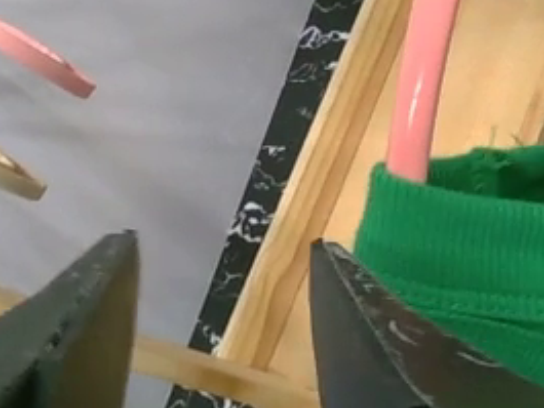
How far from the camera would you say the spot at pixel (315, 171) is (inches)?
28.0 in
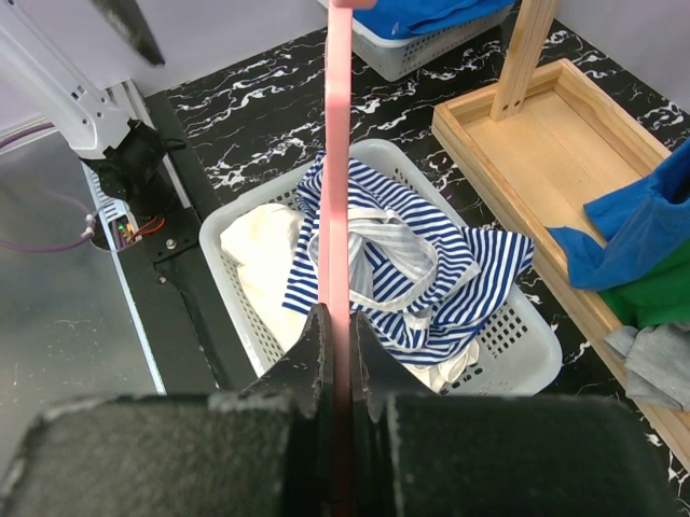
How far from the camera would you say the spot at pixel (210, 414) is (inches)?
1.3 in
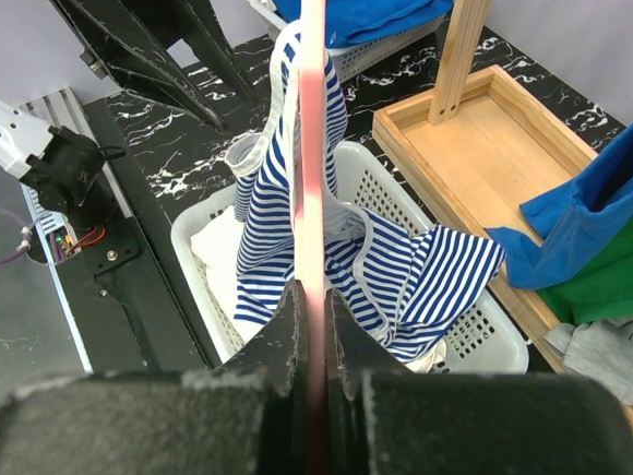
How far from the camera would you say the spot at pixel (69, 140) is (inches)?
20.4 in
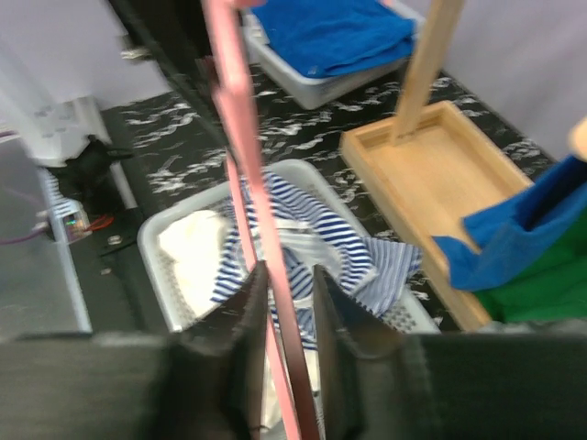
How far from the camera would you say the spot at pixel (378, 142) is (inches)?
27.3 in
